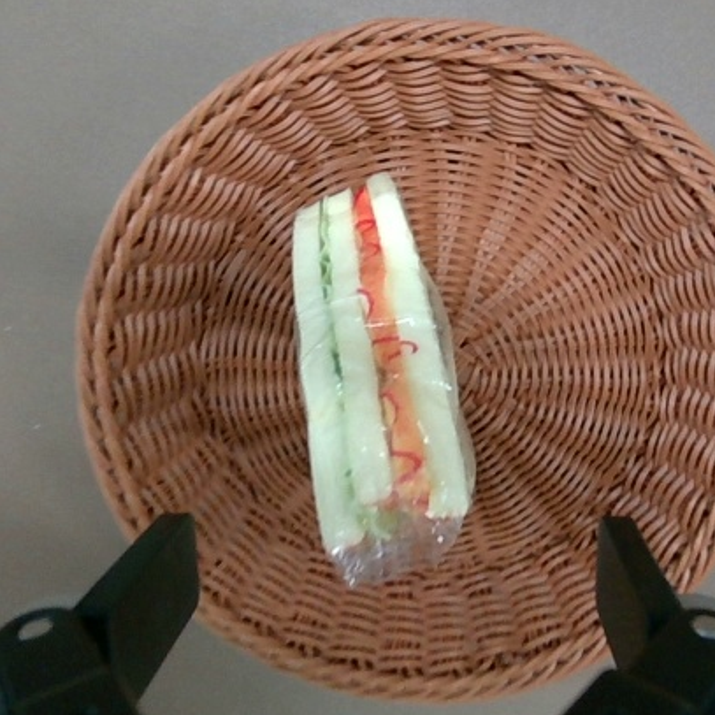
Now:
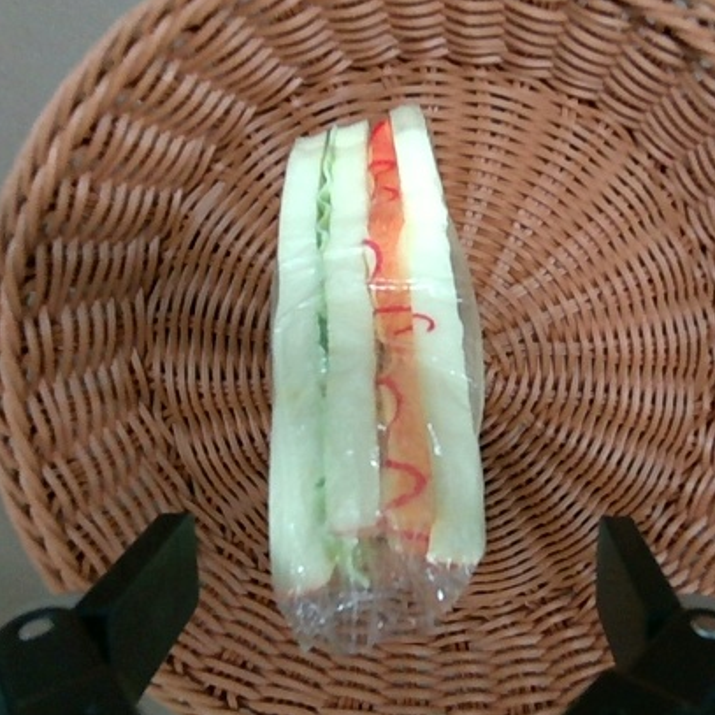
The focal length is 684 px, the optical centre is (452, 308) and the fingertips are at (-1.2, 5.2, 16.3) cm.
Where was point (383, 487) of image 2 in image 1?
[391, 470]
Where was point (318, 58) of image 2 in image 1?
[305, 144]
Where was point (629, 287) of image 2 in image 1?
[578, 288]
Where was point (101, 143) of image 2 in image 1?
[151, 239]
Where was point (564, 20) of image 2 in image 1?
[492, 91]
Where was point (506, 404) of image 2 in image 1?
[493, 394]
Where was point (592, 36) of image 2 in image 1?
[516, 100]
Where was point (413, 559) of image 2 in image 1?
[417, 517]
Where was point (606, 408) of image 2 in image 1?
[574, 386]
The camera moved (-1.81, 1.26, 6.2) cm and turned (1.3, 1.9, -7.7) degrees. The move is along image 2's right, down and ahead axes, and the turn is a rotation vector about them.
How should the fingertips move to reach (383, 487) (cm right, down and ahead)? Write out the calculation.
In image 1: (391, 470)
Lens distortion: small
With the camera's turn undone = (391, 470) rotated by (-1.3, -1.9, 7.7) degrees = (345, 476)
Disparity in x = 345 - 383 = -38 px
Pixels from centre = 345 - 452 = -107 px
Depth = (focal length * move right - pixels from centre * move ahead) / disparity = (684 * (-1.81) - (-107) * 6.2) / (-38) = (-1238.04 - (-663.4)) / (-38) = -574.64 / (-38) = 15.1 cm
Right of the camera = (x - centre x) * depth / focal length = (383 - 452) * 15.1 / 684 = -1.5 cm
Down from the camera = (y - centre y) * depth / focal length = (487 - 308) * 15.1 / 684 = 4.0 cm
From the fingertips = (right, down, depth) - fingertips = (-1.5, 4.0, 15.1) - (-1.2, 5.2, 16.3) = (-0.3, -1.2, -1.2) cm
Would the fingertips close on that exact spot? maybe
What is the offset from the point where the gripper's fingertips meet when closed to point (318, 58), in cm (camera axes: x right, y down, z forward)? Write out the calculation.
In image 1: (305, 144)
Lens distortion: small
With the camera's turn undone = (305, 144) rotated by (-1.3, -1.9, 7.7) degrees = (304, 139)
Disparity in y = 139 - 58 = 81 px
Pixels from centre = 139 - 308 = -169 px
Depth = (focal length * move down - pixels from centre * move ahead) / disparity = (684 * 1.26 - (-169) * 6.2) / 81 = (861.84 - (-1047.8)) / 81 = 1909.64 / 81 = 23.6 cm
Right of the camera = (x - centre x) * depth / focal length = (318 - 452) * 23.6 / 684 = -4.6 cm
Down from the camera = (y - centre y) * depth / focal length = (58 - 308) * 23.6 / 684 = -8.6 cm
From the fingertips = (right, down, depth) - fingertips = (-4.6, -8.6, 23.6) - (-1.2, 5.2, 16.3) = (-3.4, -13.8, 7.3) cm
Would the fingertips close on that exact spot? no
